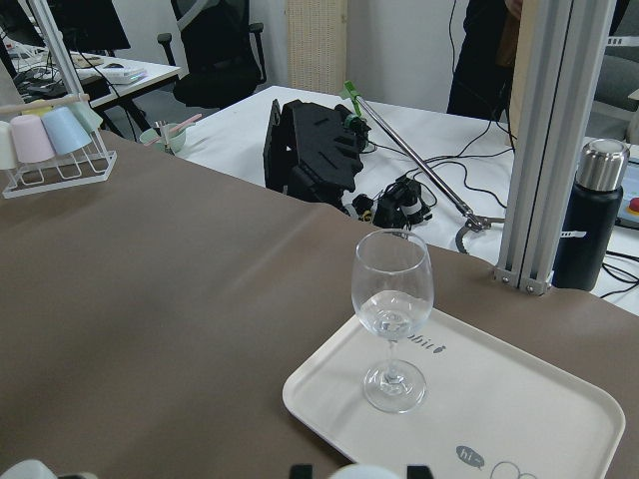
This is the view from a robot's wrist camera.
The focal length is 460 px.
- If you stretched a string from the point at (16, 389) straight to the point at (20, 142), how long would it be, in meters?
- Approximately 0.573 meters.
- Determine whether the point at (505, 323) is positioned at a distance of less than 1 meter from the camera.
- Yes.
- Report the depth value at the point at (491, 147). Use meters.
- Approximately 1.169 meters.
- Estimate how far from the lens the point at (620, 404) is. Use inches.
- Approximately 18.6 inches.
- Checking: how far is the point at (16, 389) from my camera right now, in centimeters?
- Approximately 58.2 centimeters.
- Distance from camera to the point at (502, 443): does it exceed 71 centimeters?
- No.
